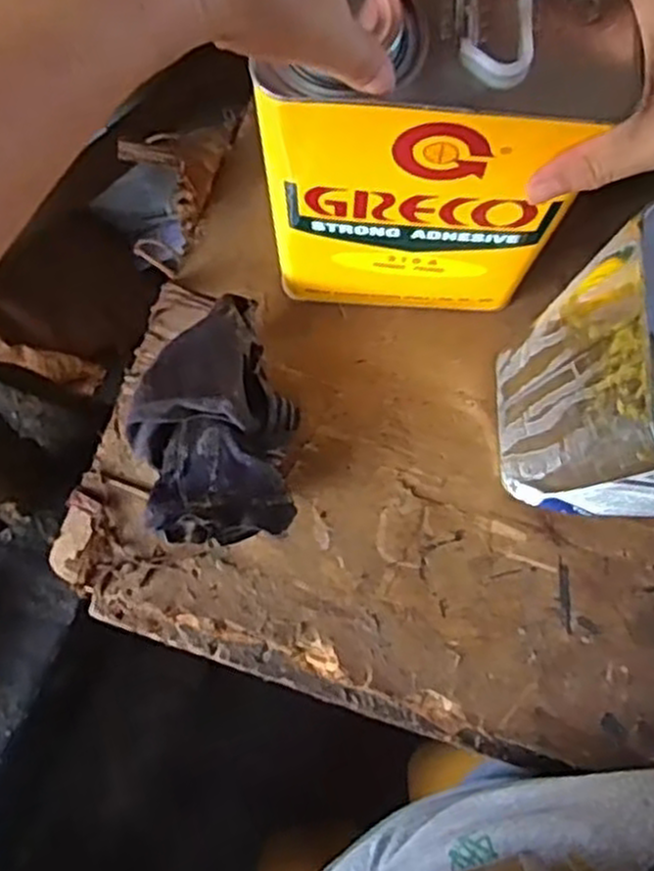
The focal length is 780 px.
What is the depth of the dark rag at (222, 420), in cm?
47.2
